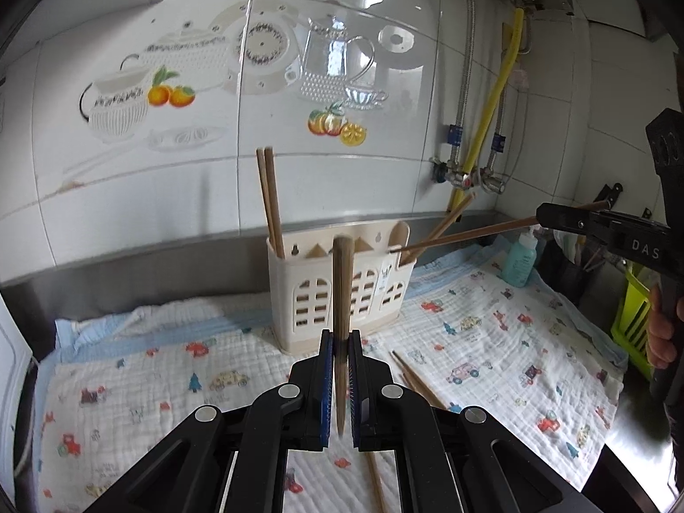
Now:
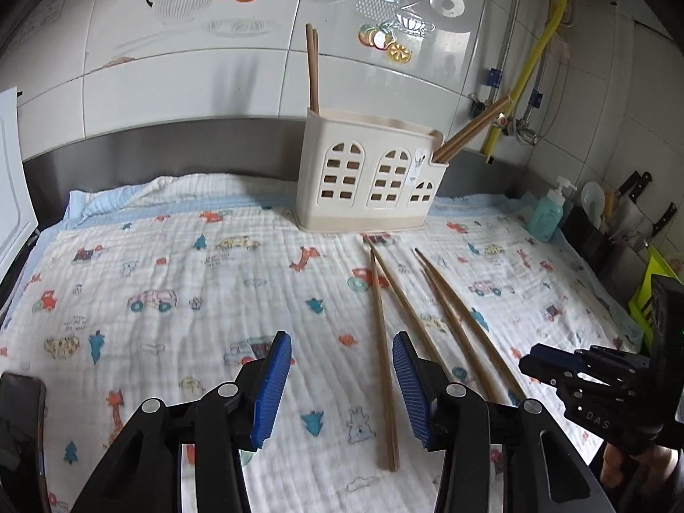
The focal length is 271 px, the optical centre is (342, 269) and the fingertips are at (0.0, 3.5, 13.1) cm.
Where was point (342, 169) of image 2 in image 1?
[312, 301]
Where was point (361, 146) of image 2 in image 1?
[326, 278]
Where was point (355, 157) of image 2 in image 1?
[322, 289]
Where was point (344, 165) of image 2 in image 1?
[313, 297]
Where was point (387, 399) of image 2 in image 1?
[381, 504]
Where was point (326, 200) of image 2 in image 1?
[302, 328]
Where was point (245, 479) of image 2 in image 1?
out of view
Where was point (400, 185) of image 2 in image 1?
[370, 297]
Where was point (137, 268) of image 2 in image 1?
[145, 414]
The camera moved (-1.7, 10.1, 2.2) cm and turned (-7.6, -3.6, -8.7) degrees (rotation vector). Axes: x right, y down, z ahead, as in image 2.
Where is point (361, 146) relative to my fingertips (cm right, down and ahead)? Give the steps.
Match in image 1: (326, 278)
Lens distortion: too large to triangulate
Depth by eye ≈ 26.8 cm
Right of the camera ≈ 2.1 cm
Down from the camera ≈ -13.2 cm
From the fingertips = (right, down, depth) - fingertips = (2.1, -13.2, 26.8) - (0.0, 3.5, 13.1) = (2.1, -16.7, 13.7) cm
Would the fingertips close on that exact spot? no
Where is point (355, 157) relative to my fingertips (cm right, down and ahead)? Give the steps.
Match in image 1: (322, 289)
Lens distortion: too large to triangulate
Depth by eye ≈ 27.6 cm
Right of the camera ≈ 1.4 cm
Down from the camera ≈ -12.2 cm
From the fingertips = (right, down, depth) - fingertips = (1.4, -12.2, 27.6) - (0.0, 3.5, 13.1) = (1.4, -15.7, 14.5) cm
Would the fingertips close on that exact spot? no
